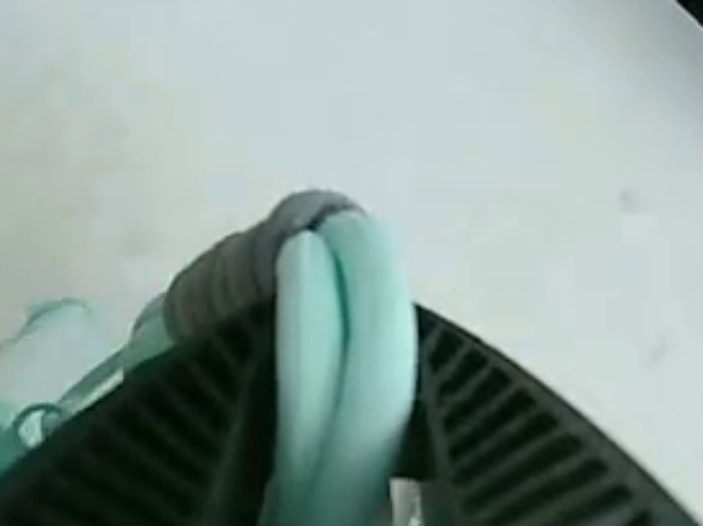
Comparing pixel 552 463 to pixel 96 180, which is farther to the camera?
pixel 96 180

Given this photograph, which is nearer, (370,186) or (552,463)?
(552,463)

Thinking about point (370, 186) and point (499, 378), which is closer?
point (499, 378)

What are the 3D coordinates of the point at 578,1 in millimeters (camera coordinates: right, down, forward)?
(113, -129, 559)

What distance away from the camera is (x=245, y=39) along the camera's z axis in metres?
0.503

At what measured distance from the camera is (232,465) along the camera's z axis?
109 mm

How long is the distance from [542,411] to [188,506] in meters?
0.035

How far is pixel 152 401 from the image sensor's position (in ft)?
0.382

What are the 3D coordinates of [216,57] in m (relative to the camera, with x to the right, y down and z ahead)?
(-0.058, -0.088, 0.494)

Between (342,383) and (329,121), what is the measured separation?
37.5 cm

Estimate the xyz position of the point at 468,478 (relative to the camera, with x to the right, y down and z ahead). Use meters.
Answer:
(0.010, 0.019, 0.105)

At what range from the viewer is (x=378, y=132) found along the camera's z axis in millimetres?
493

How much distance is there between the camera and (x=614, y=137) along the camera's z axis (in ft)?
1.707

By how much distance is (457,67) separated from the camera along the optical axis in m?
0.521

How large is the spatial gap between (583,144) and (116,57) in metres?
0.208

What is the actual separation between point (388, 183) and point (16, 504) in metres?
0.385

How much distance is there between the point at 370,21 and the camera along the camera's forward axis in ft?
1.719

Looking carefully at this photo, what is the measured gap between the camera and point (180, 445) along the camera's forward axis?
0.358ft

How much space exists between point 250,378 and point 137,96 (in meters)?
0.373

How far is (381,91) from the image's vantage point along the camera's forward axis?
505 millimetres
